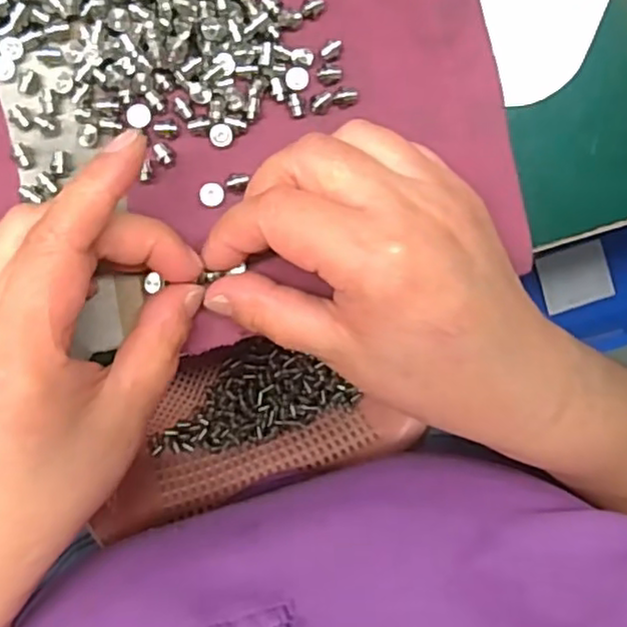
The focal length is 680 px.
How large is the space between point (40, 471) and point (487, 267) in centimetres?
15.2

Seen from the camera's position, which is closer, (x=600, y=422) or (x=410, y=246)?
(x=410, y=246)

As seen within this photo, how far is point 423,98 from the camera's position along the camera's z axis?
0.833 feet

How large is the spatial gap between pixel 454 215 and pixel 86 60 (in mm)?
142

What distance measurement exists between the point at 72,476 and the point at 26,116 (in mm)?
128

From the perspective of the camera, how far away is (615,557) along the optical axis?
0.243m

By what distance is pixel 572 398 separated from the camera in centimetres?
24.0

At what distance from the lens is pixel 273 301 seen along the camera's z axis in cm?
23.8

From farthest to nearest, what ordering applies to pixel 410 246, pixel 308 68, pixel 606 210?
pixel 606 210, pixel 308 68, pixel 410 246

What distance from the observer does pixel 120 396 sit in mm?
223

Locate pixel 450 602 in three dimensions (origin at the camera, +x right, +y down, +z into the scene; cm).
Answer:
(4.5, 9.5, 23.9)

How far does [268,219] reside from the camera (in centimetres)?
21.3

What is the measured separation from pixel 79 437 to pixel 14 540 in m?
0.038

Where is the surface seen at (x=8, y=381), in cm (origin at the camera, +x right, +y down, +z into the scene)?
(-8.8, 1.8, 19.5)

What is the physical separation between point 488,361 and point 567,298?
34.96 inches

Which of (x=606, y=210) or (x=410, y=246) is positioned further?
(x=606, y=210)

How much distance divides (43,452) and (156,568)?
0.086m

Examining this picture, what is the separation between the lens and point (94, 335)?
0.252 metres

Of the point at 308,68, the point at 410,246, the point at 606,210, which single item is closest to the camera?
the point at 410,246

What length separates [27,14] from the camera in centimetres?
22.9

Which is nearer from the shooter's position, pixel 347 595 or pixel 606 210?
pixel 347 595

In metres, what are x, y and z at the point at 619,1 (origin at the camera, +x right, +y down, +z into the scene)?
(0.121, -0.124, 0.259)

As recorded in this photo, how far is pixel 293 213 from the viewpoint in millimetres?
208
